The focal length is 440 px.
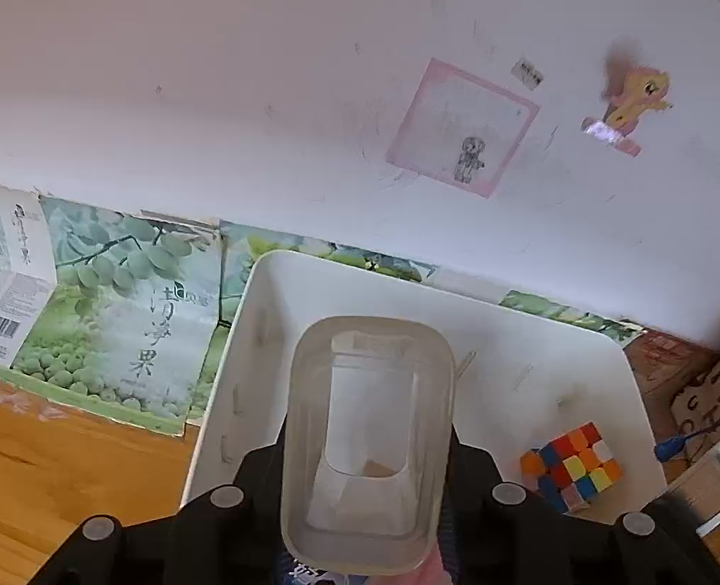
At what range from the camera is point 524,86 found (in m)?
0.22

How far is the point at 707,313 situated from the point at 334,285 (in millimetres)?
371

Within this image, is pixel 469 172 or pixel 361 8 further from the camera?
pixel 469 172

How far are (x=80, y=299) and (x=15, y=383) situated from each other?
0.10 m

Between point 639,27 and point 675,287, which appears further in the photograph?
point 675,287

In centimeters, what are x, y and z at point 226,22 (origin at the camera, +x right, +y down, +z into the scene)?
(-7.2, -14.6, 19.4)

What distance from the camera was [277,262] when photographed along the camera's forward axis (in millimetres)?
296

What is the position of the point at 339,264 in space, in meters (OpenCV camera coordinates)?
(-0.014, -0.019, 0.299)

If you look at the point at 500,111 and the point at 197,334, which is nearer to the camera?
the point at 500,111

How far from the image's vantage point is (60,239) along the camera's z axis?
0.950ft

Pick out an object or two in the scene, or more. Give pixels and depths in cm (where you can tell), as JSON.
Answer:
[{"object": "clear plastic container", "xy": [367, 445]}, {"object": "white bin", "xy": [250, 339]}, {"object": "colourful puzzle cube", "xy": [572, 466], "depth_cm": 26.8}]

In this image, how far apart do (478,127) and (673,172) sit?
15.3 cm

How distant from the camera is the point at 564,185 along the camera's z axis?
0.846ft

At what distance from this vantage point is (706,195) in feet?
0.82

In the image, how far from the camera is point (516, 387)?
1.236 ft

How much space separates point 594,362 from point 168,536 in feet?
1.22

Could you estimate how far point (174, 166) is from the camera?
25.2 cm

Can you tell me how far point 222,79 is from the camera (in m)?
0.22
